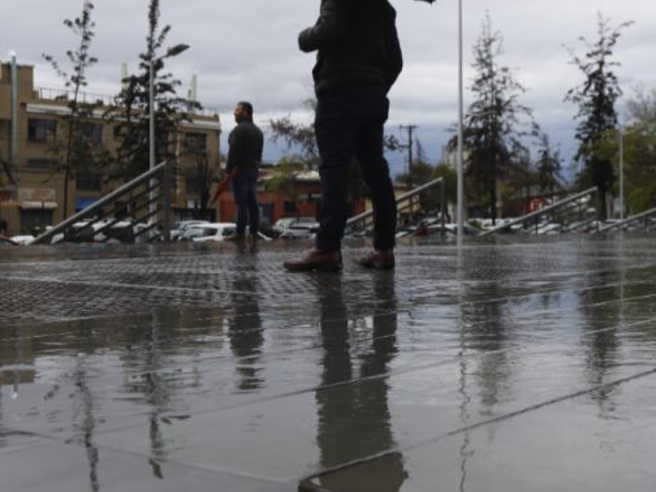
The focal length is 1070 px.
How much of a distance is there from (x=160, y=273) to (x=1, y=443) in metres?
5.13

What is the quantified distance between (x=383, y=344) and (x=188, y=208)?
7685 cm

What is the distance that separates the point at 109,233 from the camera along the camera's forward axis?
48.7 ft

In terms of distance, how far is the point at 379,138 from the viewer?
7.09 metres

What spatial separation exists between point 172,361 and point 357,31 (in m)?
3.87

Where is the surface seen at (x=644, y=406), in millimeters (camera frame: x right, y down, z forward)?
(737, 374, 2491)

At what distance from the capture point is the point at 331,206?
6.95 metres

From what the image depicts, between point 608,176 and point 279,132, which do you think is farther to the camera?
point 279,132

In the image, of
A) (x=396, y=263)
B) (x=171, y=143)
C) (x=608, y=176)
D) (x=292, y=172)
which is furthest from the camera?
(x=292, y=172)

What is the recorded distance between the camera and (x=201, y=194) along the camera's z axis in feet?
196

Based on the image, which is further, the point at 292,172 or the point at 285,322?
the point at 292,172

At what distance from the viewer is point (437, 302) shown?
520cm

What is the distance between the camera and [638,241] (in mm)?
15265

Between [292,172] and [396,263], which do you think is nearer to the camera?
[396,263]

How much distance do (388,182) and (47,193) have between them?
216 feet

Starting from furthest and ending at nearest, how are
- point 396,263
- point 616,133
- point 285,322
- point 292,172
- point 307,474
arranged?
point 292,172
point 616,133
point 396,263
point 285,322
point 307,474

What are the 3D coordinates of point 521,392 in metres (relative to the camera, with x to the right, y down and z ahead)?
(0.49, 0.37, 2.70)

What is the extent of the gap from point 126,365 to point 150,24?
38.9 metres

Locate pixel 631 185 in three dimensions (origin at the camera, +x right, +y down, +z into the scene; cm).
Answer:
(1550, -309, 5455)

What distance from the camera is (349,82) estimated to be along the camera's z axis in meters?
6.70

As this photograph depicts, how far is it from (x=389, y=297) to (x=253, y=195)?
29.3 ft

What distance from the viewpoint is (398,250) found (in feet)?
37.1

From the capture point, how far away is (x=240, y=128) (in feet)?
46.1
